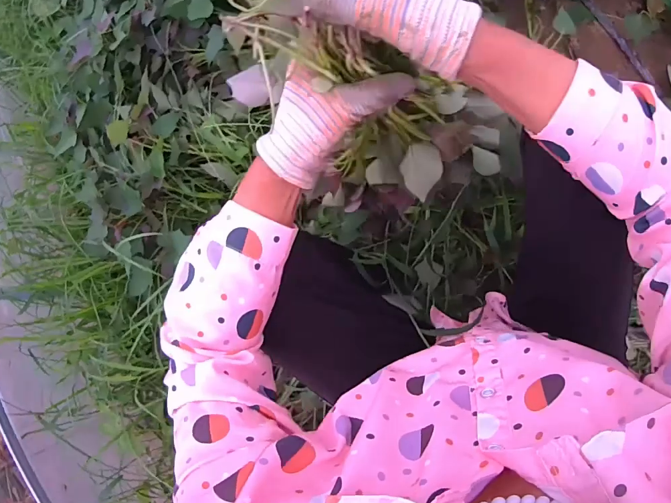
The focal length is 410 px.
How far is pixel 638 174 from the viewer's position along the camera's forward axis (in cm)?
22.7

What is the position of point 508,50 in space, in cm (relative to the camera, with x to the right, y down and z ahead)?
(11.2, -13.0, 22.7)

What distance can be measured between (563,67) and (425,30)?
0.325ft

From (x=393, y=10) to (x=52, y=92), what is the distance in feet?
2.999

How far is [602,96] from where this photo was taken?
218 millimetres

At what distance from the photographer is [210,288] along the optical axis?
1.123ft

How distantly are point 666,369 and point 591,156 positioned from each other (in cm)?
15.5

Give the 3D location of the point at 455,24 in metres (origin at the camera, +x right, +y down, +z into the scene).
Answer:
(0.073, -0.140, 0.220)

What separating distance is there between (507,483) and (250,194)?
27.9 centimetres

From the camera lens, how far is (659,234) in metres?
0.229

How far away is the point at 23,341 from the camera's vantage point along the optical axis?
636mm

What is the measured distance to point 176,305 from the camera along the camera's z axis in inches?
13.98

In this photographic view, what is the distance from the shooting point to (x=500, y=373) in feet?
0.968

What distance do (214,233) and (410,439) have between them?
229 millimetres

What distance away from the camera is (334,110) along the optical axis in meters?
0.292

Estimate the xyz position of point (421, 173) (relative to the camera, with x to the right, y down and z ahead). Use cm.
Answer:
(9.3, -8.3, 43.2)

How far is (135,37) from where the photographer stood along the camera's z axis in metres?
0.723
